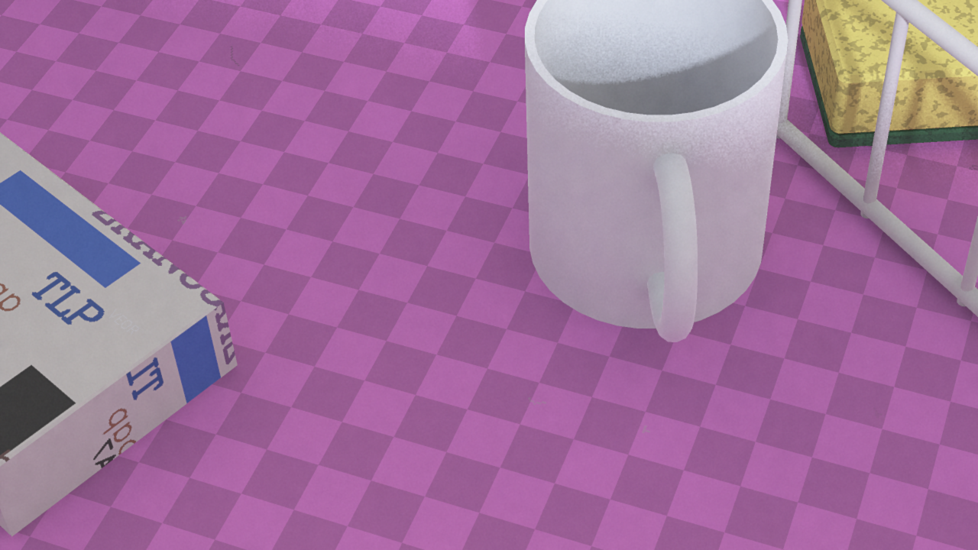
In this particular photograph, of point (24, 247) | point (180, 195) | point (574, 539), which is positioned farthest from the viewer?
point (180, 195)

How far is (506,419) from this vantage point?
54.5cm

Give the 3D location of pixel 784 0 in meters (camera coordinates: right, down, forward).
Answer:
(0.117, -0.109, 0.682)

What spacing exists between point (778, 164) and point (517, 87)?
104 mm

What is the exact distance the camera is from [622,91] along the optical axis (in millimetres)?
593

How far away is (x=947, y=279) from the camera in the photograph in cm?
57.0

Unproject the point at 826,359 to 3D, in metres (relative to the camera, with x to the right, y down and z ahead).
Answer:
(0.109, 0.027, 0.557)

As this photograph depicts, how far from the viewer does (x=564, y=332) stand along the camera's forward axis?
569mm

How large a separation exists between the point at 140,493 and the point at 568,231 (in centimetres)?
15.7

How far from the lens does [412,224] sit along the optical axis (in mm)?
605

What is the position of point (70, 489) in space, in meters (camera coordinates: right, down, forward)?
(-0.129, 0.066, 0.530)

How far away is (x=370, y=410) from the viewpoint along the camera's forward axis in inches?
21.62

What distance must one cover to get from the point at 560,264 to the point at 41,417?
6.76 inches

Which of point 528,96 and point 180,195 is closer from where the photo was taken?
point 528,96

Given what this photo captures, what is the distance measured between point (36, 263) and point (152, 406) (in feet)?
0.203

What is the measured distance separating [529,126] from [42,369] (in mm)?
168

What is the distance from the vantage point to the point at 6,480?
505mm

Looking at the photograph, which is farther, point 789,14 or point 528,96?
point 789,14

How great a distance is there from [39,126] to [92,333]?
0.144 m

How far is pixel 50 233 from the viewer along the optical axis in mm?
562

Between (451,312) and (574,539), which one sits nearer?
(574,539)

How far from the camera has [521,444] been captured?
0.538m

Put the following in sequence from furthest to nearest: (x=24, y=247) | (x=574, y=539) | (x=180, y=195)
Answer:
(x=180, y=195) → (x=24, y=247) → (x=574, y=539)
